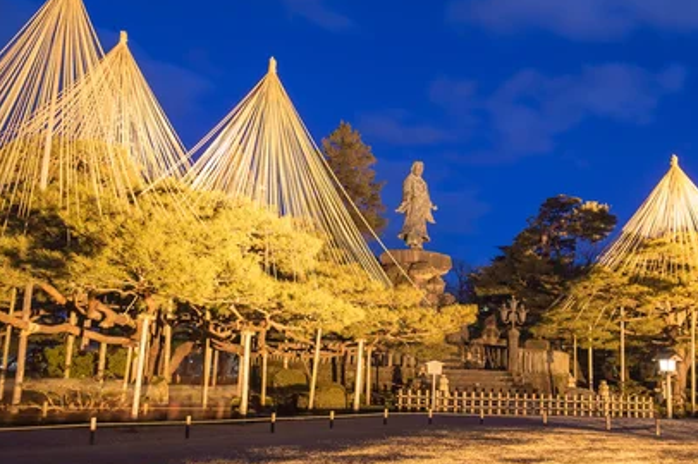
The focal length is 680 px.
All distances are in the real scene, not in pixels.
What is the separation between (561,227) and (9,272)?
40072mm

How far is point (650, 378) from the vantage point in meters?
39.3

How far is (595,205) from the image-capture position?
2003 inches

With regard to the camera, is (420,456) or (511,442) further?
(511,442)

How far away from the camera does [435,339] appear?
92.8 ft

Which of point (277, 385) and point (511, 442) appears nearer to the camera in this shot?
point (511, 442)

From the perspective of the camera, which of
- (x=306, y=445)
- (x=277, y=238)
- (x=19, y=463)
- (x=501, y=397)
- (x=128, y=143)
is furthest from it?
(x=501, y=397)

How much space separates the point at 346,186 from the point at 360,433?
4338cm

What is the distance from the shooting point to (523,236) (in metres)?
50.1

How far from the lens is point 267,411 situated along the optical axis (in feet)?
79.2

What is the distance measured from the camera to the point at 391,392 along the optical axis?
99.4ft

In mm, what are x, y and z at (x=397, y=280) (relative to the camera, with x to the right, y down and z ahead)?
(2915, 2922, 40417)

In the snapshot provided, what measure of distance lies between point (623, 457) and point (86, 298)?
724 inches

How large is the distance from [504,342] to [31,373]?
2408cm

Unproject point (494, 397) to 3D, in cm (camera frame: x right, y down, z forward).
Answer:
(580, 663, 2719)

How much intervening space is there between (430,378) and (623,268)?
33.7ft

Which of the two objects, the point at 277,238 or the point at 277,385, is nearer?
the point at 277,238

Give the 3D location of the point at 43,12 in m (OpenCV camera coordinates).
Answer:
(-7.42, -5.33, 16.29)

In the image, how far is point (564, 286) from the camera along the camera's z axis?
44.6 metres

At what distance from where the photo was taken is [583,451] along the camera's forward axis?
46.2ft

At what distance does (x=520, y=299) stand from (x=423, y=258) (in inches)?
373

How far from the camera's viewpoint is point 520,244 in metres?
49.7

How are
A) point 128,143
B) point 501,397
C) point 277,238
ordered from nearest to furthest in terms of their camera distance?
point 128,143 → point 277,238 → point 501,397
